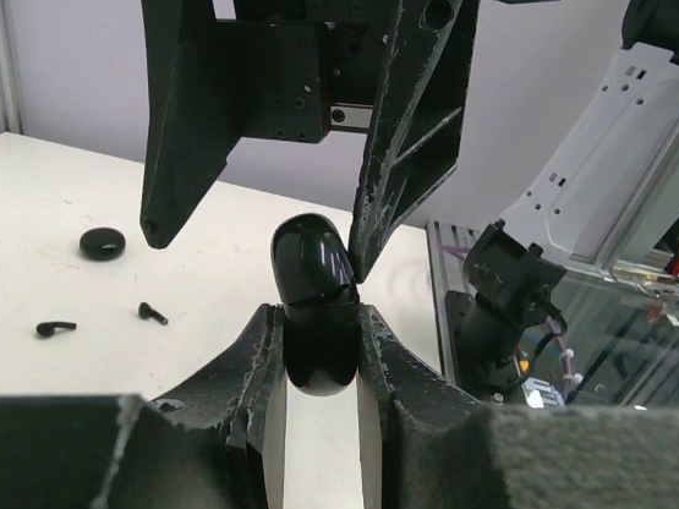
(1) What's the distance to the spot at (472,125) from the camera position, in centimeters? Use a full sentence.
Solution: The spot at (472,125) sits 73.6 cm from the camera.
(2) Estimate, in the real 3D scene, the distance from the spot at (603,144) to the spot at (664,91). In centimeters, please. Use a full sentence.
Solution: The spot at (603,144) and the spot at (664,91) are 5.8 cm apart.
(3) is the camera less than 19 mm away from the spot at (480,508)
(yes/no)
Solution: no
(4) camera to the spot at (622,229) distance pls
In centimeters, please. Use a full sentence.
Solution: The distance from the camera to the spot at (622,229) is 77.3 cm.
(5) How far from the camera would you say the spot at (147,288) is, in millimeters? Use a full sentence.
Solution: The spot at (147,288) has a depth from the camera of 514 mm.
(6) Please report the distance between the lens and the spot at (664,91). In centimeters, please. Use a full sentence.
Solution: The distance between the lens and the spot at (664,91) is 39.4 cm.
